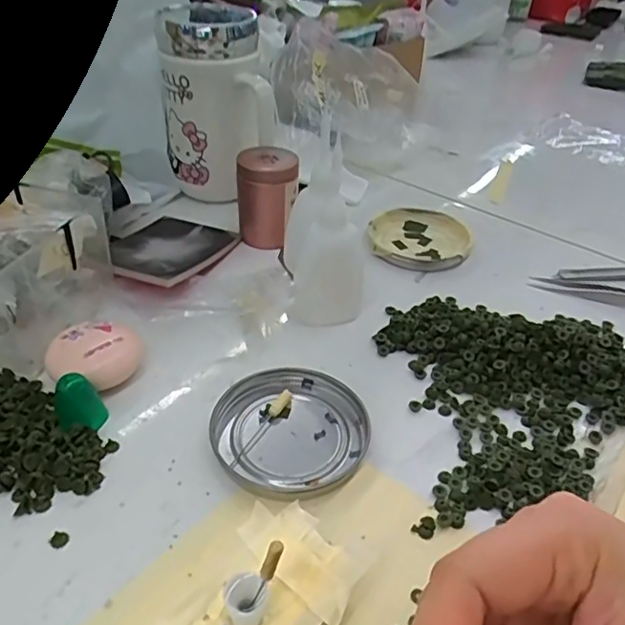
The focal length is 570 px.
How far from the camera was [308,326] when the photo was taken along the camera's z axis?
36.2 centimetres

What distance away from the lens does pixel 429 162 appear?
58.5cm

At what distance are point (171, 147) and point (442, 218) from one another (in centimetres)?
22.9

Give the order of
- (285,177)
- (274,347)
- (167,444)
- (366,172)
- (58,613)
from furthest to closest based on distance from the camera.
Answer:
(366,172) → (285,177) → (274,347) → (167,444) → (58,613)

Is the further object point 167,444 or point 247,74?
point 247,74

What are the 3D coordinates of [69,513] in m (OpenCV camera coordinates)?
(-0.109, 0.090, 0.259)

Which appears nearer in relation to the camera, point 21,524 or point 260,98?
point 21,524

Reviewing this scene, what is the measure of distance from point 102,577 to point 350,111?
0.459 meters

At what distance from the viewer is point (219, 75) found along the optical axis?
16.60 inches

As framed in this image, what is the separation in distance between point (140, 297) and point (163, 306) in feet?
0.050

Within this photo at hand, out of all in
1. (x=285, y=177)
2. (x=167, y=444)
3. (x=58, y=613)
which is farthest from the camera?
(x=285, y=177)

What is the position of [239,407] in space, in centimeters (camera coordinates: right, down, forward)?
(-3.9, 5.1, 30.8)

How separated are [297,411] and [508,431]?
114 mm

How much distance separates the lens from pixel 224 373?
1.091ft

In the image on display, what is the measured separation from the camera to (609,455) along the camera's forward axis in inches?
11.55

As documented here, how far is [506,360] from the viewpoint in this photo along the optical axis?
1.092 feet

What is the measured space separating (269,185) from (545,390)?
226 millimetres

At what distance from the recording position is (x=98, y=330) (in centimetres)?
32.2

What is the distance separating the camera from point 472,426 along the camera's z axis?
0.306m

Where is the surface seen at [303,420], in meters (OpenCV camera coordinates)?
(-0.005, 0.057, 0.305)

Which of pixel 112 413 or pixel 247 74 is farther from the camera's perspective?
pixel 247 74

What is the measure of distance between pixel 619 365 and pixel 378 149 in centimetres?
30.3

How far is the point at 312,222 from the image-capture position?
346 millimetres
